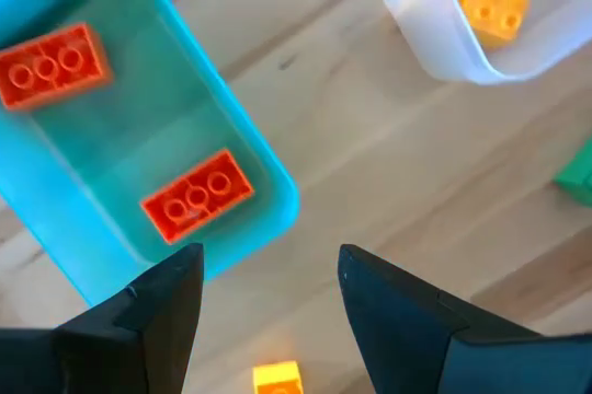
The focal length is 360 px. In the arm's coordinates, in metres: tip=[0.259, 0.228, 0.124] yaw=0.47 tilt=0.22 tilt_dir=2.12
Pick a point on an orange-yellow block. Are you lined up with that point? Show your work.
Orange-yellow block: pixel (277, 377)
Going straight down, the gripper lands at: (264, 203)
Offset right in the image ≈ 0.011 m
Offset up in the image ≈ -0.122 m
Image right, in the arm's axes = (cos(yaw), sin(yaw)) = (cos(0.47), sin(0.47)) = (0.892, 0.453)
Image up, in the arm's axes = (-sin(yaw), cos(yaw)) = (-0.453, 0.892)
Move = offset right · image right + offset up · image up = 0.011 · (0.892, 0.453) + (-0.122) · (-0.453, 0.892) = (0.065, -0.104) m
New position = tip + move = (0.259, 0.228) + (0.065, -0.104) = (0.324, 0.124) m
Length of the move = √(0.065² + (-0.104)²) = 0.123 m
Lined up (within 0.02 m)? 0.123 ≥ 0.02, so no
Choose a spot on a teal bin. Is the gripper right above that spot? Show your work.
Teal bin: pixel (75, 158)
Going straight down, the gripper lands at: (264, 203)
Offset right in the image ≈ -0.128 m
Offset up in the image ≈ 0.031 m
Image right, in the arm's axes = (cos(yaw), sin(yaw)) = (cos(0.47), sin(0.47)) = (0.892, 0.453)
Image up, in the arm's axes = (-sin(yaw), cos(yaw)) = (-0.453, 0.892)
Move = offset right · image right + offset up · image up = -0.128 · (0.892, 0.453) + 0.031 · (-0.453, 0.892) = (-0.128, -0.030) m
New position = tip + move = (0.259, 0.228) + (-0.128, -0.030) = (0.131, 0.198) m
Length of the move = √((-0.128)² + (-0.030)²) = 0.131 m
Lined up (within 0.02 m)? 0.131 ≥ 0.02, so no
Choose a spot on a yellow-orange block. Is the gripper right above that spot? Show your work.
Yellow-orange block: pixel (494, 15)
Going straight down, the gripper lands at: (264, 203)
Offset right in the image ≈ 0.133 m
Offset up in the image ≈ 0.113 m
Image right, in the arm's axes = (cos(yaw), sin(yaw)) = (cos(0.47), sin(0.47)) = (0.892, 0.453)
Image up, in the arm's axes = (-sin(yaw), cos(yaw)) = (-0.453, 0.892)
Move = offset right · image right + offset up · image up = 0.133 · (0.892, 0.453) + 0.113 · (-0.453, 0.892) = (0.067, 0.161) m
New position = tip + move = (0.259, 0.228) + (0.067, 0.161) = (0.326, 0.389) m
Length of the move = √(0.067² + 0.161²) = 0.174 m
Lined up (within 0.02 m)? 0.174 ≥ 0.02, so no
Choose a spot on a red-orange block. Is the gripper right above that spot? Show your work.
Red-orange block: pixel (53, 66)
Going straight down, the gripper lands at: (264, 203)
Offset right in the image ≈ -0.129 m
Offset up in the image ≈ 0.088 m
Image right, in the arm's axes = (cos(yaw), sin(yaw)) = (cos(0.47), sin(0.47)) = (0.892, 0.453)
Image up, in the arm's axes = (-sin(yaw), cos(yaw)) = (-0.453, 0.892)
Move = offset right · image right + offset up · image up = -0.129 · (0.892, 0.453) + 0.088 · (-0.453, 0.892) = (-0.155, 0.020) m
New position = tip + move = (0.259, 0.228) + (-0.155, 0.020) = (0.104, 0.248) m
Length of the move = √((-0.155)² + 0.020²) = 0.156 m
Lined up (within 0.02 m)? 0.156 ≥ 0.02, so no
